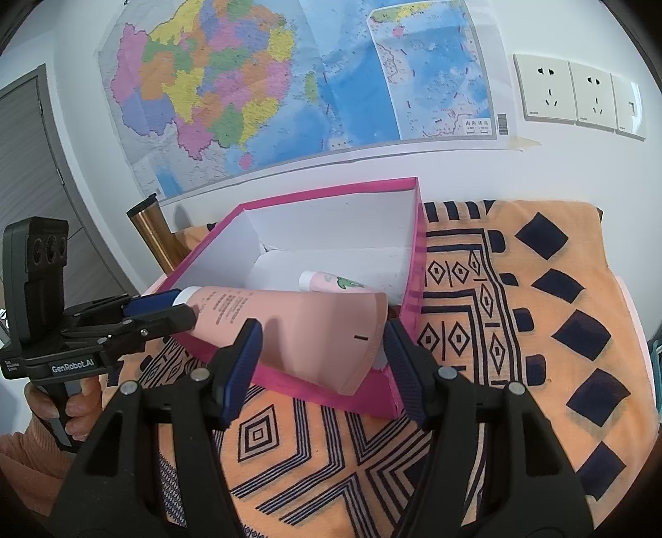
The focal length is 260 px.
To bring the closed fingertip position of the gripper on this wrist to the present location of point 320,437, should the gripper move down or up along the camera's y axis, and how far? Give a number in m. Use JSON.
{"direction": "down", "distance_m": 0.122}

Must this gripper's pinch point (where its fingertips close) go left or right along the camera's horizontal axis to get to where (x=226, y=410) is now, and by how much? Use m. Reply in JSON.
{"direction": "left", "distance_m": 0.030}

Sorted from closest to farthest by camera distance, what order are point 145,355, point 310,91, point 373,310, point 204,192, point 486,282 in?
point 373,310 → point 486,282 → point 310,91 → point 145,355 → point 204,192

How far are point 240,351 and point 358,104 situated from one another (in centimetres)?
32.8

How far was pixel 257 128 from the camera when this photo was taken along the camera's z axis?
0.376m

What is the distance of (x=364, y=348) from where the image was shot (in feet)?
0.373

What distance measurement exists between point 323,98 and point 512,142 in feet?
0.865

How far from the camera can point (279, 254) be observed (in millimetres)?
444

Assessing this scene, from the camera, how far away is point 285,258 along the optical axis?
430mm

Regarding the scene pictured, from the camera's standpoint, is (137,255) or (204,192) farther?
(137,255)

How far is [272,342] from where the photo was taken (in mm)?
133

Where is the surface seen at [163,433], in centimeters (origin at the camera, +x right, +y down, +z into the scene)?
(-19.4, 21.4, 21.4)

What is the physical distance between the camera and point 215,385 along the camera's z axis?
71 mm

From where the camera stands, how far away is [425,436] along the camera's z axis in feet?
0.521

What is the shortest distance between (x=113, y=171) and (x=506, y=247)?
114.9 centimetres

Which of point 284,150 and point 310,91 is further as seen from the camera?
point 284,150

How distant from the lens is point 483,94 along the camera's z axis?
21.3 centimetres

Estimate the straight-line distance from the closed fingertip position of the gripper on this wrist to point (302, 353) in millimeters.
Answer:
16

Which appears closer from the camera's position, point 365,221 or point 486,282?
point 486,282

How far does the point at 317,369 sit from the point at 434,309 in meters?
0.193

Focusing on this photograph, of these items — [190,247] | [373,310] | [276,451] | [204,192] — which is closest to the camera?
[373,310]

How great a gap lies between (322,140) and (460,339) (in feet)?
1.049

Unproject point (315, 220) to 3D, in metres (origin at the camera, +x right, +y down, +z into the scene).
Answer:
(-0.009, -0.060, 0.379)

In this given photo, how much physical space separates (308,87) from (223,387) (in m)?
0.369

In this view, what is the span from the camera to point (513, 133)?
0.730ft

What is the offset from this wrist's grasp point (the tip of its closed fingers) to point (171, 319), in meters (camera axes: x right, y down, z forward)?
(-0.102, 0.003, 0.018)

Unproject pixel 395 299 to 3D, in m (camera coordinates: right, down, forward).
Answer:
(0.088, 0.046, 0.289)
